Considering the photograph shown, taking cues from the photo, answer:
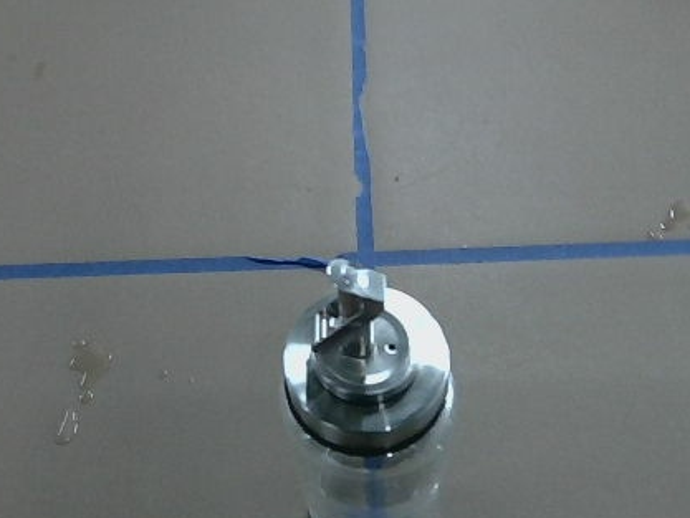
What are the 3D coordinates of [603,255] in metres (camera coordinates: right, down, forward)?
(0.148, -0.002, 0.444)

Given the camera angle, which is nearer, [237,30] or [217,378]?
[217,378]

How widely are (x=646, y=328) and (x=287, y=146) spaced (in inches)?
9.49

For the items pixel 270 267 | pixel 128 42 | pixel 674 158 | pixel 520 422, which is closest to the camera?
pixel 520 422

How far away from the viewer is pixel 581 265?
0.44 metres

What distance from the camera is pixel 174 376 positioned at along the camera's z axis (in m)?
0.41

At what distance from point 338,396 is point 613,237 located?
0.921 feet

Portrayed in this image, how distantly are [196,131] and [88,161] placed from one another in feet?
0.24

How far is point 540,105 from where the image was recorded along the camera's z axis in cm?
50.7

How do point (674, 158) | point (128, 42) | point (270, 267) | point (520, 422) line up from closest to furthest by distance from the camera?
point (520, 422) → point (270, 267) → point (674, 158) → point (128, 42)

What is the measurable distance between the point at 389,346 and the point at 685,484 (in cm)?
22.5

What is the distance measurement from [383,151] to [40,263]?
22.1cm

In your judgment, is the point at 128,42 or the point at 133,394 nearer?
the point at 133,394

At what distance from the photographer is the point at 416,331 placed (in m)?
0.23

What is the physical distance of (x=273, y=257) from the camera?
450mm

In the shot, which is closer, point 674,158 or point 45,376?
point 45,376

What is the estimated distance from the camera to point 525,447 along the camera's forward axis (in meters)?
0.39

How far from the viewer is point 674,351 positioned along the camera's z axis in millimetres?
411

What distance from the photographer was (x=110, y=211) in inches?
18.59

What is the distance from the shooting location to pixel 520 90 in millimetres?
514

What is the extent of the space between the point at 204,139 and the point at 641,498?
1.087 feet

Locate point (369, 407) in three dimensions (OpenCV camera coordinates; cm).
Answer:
(0.7, 4.4, 22.5)

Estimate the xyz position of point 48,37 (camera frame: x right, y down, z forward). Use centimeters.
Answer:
(-21.6, -16.2, 55.8)
